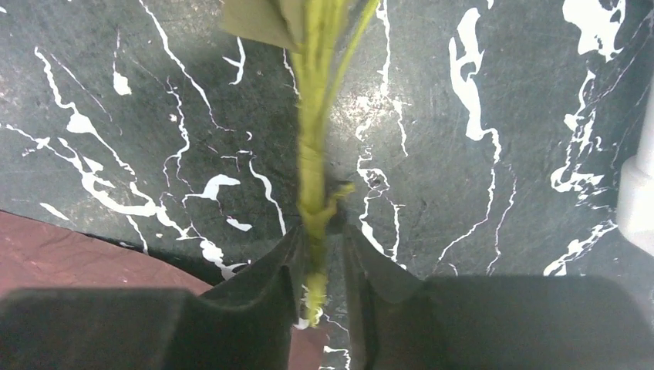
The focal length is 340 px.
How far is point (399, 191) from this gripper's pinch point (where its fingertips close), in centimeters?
4.4

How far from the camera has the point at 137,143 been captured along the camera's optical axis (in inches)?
4.71

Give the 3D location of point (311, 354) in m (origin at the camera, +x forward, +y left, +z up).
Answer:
(0.192, 0.009, -0.096)

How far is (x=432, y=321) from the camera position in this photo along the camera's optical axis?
0.041 metres

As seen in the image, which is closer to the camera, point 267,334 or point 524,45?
point 267,334

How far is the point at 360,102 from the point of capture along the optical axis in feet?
0.417

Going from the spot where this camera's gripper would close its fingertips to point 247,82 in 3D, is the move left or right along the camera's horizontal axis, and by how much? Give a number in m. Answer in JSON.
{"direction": "left", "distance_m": 0.020}

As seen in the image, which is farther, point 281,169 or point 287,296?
point 281,169

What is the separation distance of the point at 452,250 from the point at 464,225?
16 millimetres

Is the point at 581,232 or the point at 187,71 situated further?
the point at 581,232

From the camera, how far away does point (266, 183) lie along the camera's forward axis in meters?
0.137

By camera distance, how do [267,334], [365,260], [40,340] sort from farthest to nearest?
[365,260]
[267,334]
[40,340]

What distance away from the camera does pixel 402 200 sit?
15.4cm

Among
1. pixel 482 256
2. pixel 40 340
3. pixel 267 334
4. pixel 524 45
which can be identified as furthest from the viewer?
pixel 482 256

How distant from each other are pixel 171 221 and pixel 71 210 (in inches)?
1.43

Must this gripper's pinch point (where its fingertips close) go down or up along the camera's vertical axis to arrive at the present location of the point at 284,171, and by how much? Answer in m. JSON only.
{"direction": "up", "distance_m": 0.024}

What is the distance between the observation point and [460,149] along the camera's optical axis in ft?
0.479

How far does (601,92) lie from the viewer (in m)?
0.144

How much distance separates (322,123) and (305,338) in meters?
0.126

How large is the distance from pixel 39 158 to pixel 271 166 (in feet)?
0.265

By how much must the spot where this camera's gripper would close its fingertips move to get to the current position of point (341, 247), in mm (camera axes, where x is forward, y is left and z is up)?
(13, -14, -11)

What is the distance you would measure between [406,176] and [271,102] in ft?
0.218

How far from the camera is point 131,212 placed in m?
0.133

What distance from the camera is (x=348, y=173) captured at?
142mm

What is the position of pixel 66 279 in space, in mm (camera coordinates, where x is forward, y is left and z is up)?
(141, 111, -39)

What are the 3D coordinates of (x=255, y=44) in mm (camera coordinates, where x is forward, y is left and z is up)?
(111, 24, 48)

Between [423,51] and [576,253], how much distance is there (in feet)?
0.536
